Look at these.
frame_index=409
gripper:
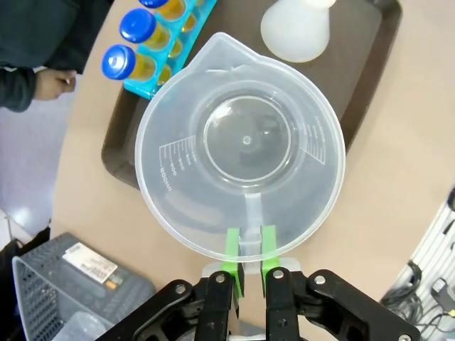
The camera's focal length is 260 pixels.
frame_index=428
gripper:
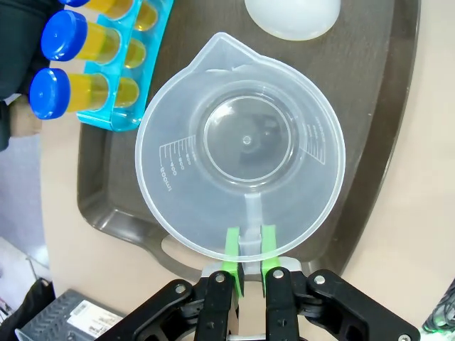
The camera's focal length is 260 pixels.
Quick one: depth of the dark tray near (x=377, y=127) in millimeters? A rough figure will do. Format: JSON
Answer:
{"value_mm": 207}
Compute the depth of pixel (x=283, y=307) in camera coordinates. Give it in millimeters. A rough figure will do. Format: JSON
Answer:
{"value_mm": 80}
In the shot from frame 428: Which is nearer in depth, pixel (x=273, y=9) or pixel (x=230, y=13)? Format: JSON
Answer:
{"value": "pixel (x=273, y=9)"}
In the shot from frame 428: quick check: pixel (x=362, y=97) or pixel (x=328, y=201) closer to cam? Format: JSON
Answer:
{"value": "pixel (x=328, y=201)"}
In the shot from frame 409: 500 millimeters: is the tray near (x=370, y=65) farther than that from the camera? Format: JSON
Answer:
{"value": false}
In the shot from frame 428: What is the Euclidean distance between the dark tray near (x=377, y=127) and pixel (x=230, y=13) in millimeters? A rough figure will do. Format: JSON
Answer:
{"value_mm": 171}
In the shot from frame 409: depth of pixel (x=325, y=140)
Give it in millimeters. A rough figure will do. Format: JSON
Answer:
{"value_mm": 118}
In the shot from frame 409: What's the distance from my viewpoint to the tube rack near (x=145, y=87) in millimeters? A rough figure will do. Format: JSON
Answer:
{"value_mm": 263}
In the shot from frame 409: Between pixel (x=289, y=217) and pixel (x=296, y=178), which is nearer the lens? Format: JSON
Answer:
{"value": "pixel (x=289, y=217)"}
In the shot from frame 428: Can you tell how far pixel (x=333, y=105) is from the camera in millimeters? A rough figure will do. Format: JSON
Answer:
{"value_mm": 215}
